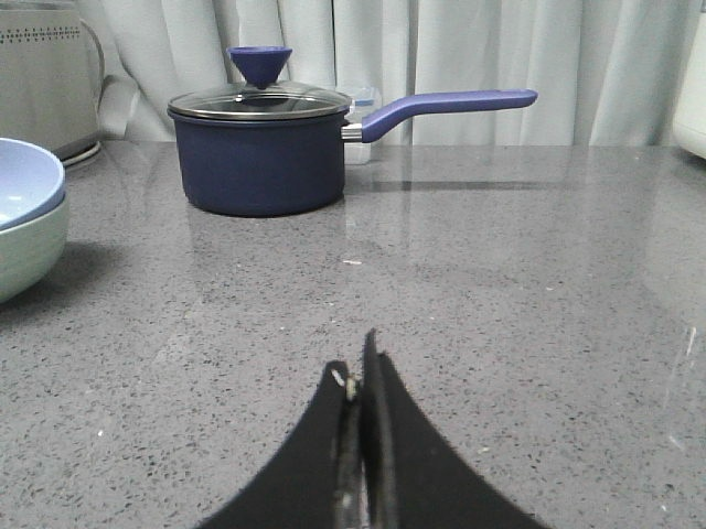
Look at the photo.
Prompt: The surface at (75, 362) is less than 0.19 m from camera, true?
Response: No

Prompt: I want to know how far the surface at (306, 22) is from the surface at (259, 478). (Unit: meters)
Response: 0.705

Prompt: The surface at (306, 22) — depth? (Unit: meters)
Response: 0.697

Prompt: Estimate the distance that separates the surface at (213, 61) and the surface at (260, 351). (Unit: meters)
Response: 0.546

Prompt: Which one is more distant from the lens: the surface at (416, 489) or the surface at (213, 61)?
Response: surface at (213, 61)

Prompt: how far is it the surface at (75, 362) to the surface at (416, 489)
(Unit: meters)
Response: 0.263

Prompt: Is the surface at (260, 351) more distant from the camera than 0.1 m?
Response: Yes

